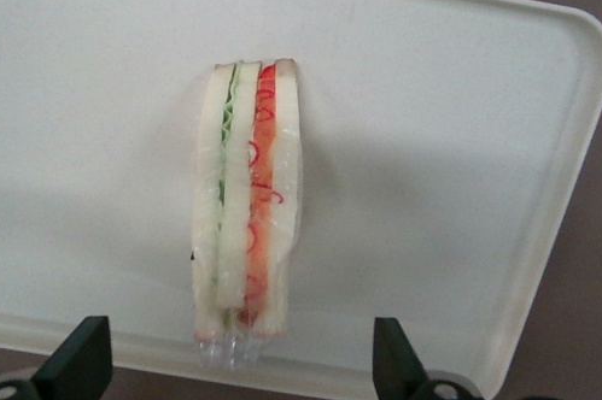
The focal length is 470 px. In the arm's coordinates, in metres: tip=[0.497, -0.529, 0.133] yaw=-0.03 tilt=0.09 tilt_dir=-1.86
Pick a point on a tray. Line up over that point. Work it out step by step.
Tray: pixel (60, 37)
Spot straight below the gripper: (253, 275)
Error right in the image: about -0.113 m
Error up in the image: about 0.103 m
Image right, in the arm's axes = (cos(yaw), sin(yaw)) = (cos(-0.03), sin(-0.03)) = (1.000, -0.030)
Image up, in the arm's axes = (-sin(yaw), cos(yaw)) = (0.030, 1.000)
Move = error right * image right + error up * image up = -0.113 * (1.000, -0.030) + 0.103 * (0.030, 1.000) = (-0.110, 0.106) m
Target = tip + move = (0.497, -0.529) + (-0.110, 0.106) = (0.387, -0.423) m
Length of the move = sqrt((-0.110)^2 + 0.106^2) = 0.153 m
Lined up before moving (within 0.02 m)? 0.153 >= 0.02, so no
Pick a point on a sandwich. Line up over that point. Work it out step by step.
Sandwich: pixel (249, 200)
Spot straight below the gripper: (253, 275)
Error right in the image: about -0.002 m
Error up in the image: about 0.029 m
Image right, in the arm's axes = (cos(yaw), sin(yaw)) = (cos(-0.03), sin(-0.03)) = (1.000, -0.030)
Image up, in the arm's axes = (-sin(yaw), cos(yaw)) = (0.030, 1.000)
Move = error right * image right + error up * image up = -0.002 * (1.000, -0.030) + 0.029 * (0.030, 1.000) = (-0.001, 0.029) m
Target = tip + move = (0.497, -0.529) + (-0.001, 0.029) = (0.496, -0.500) m
Length of the move = sqrt((-0.001)^2 + 0.029^2) = 0.029 m
Lined up before moving (within 0.02 m)? 0.029 >= 0.02, so no
